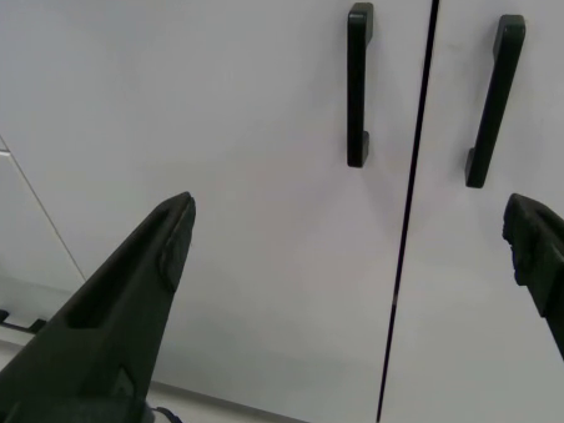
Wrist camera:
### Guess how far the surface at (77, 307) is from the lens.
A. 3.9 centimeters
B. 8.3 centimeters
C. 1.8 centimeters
B

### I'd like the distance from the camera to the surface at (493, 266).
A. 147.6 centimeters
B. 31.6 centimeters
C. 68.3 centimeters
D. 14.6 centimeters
B

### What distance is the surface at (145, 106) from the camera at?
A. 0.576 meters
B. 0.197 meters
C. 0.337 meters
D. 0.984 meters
C

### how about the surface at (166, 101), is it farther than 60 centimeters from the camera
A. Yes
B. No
B

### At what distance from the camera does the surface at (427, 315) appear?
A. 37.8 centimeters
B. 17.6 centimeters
A

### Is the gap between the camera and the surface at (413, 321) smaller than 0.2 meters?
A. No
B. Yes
A

